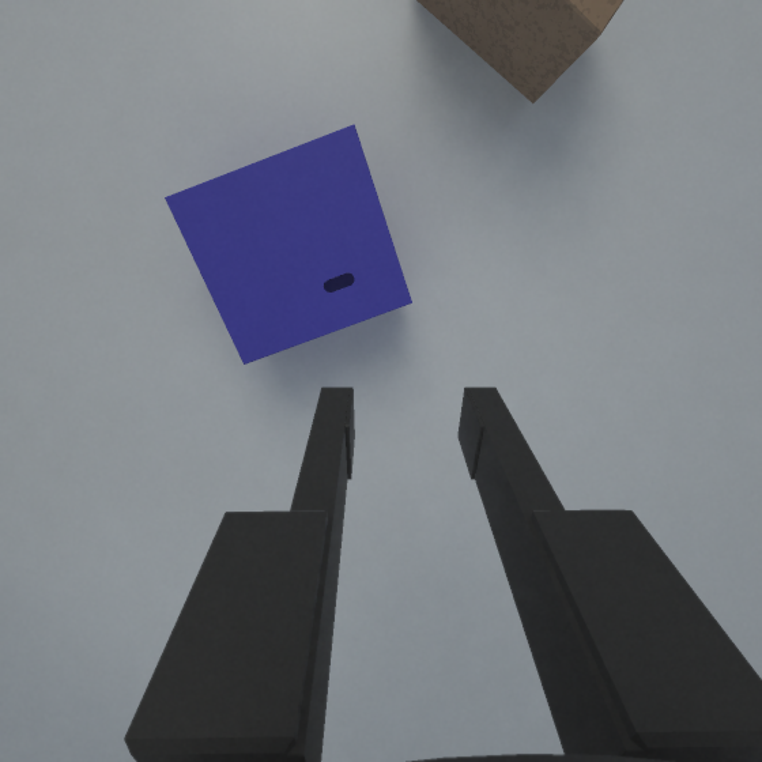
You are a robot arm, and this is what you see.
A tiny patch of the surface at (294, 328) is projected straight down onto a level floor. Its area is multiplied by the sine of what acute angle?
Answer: 90 degrees
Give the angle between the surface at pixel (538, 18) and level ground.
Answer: 90 degrees
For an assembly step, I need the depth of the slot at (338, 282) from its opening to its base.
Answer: 1cm
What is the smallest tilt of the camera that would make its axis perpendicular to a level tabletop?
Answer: 16 degrees
